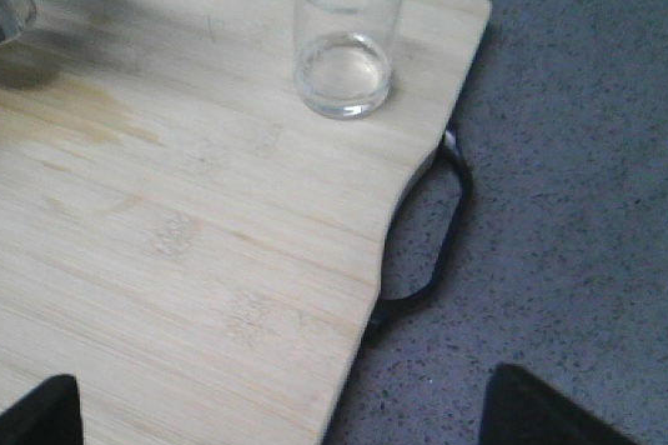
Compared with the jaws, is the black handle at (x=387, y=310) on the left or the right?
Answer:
right
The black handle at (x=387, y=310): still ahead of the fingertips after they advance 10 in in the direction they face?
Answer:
no
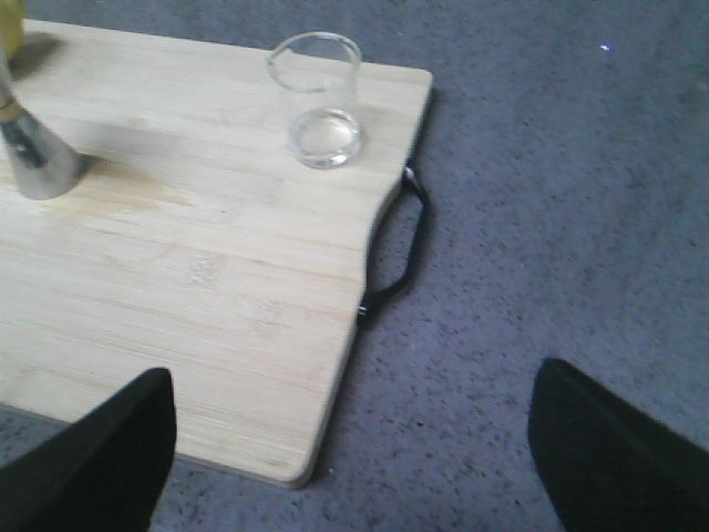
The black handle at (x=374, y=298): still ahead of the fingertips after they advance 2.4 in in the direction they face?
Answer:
yes
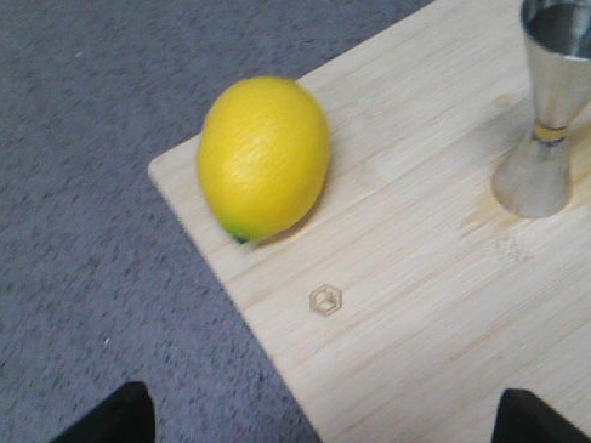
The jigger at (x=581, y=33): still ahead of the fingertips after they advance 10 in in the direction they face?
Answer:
no
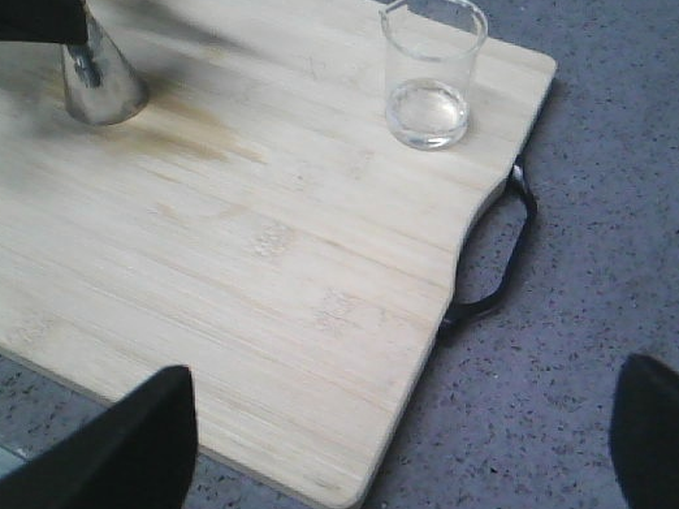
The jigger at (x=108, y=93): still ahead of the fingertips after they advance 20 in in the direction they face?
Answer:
no
